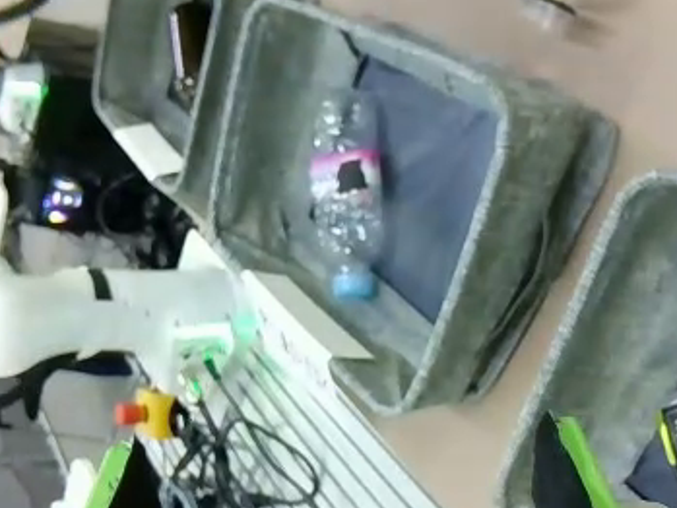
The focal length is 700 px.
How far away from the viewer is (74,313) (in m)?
0.845

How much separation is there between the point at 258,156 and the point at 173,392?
520 mm

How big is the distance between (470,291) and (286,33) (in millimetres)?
267

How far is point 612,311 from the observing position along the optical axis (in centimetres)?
34.3

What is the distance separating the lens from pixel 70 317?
843mm

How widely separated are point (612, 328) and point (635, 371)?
37mm

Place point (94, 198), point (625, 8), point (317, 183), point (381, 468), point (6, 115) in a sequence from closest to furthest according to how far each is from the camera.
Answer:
point (625, 8) < point (317, 183) < point (381, 468) < point (6, 115) < point (94, 198)

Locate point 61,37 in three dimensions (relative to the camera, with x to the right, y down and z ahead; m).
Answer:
(-0.805, -0.637, 1.887)

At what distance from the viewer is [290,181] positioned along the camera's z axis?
613 millimetres

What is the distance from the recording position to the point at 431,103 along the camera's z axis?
1.705ft

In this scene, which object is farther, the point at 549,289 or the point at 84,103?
the point at 84,103

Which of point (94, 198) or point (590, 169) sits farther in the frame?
point (94, 198)

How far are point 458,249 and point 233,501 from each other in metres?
0.621

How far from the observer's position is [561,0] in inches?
17.31

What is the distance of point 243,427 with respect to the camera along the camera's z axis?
3.111ft

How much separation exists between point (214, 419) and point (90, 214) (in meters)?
1.435

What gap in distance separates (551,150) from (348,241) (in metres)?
0.221

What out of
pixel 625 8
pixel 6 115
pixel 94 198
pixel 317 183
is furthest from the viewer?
pixel 94 198

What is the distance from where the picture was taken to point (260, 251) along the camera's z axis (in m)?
0.608

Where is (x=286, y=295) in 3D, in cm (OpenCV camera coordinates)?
(-4.1, 3.3, 55.2)

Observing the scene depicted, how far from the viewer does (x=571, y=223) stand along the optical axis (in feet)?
1.413

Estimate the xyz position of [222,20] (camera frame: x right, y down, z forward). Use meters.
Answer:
(-0.098, -0.200, 0.574)

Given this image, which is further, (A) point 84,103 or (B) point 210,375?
(A) point 84,103
